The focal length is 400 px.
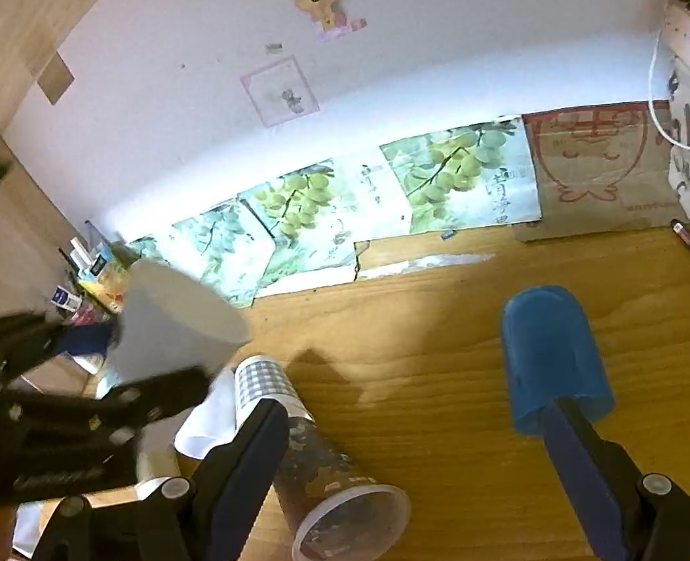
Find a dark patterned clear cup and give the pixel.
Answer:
[333,495]

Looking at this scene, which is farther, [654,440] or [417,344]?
[417,344]

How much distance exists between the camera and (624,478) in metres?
0.064

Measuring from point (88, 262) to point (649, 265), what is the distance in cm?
80.3

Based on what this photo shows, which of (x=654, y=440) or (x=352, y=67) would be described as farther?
(x=352, y=67)

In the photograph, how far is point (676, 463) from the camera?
185 millimetres

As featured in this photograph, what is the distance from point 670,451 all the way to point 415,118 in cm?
37.9

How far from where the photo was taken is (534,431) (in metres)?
0.245

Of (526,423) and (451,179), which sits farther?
(451,179)

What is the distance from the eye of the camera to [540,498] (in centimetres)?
22.5

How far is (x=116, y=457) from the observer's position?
0.400 feet

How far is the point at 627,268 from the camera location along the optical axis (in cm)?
30.0

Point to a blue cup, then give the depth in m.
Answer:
(553,357), 0.234 m

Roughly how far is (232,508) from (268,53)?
1.338 feet

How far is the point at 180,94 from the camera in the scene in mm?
420

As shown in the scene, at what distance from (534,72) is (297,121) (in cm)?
25.4

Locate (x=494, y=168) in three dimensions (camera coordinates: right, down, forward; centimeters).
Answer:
(16.0, -12.5, 41.0)

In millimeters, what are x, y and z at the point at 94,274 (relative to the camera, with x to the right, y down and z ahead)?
(-447, -14, 615)

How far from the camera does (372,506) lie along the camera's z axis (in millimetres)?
261
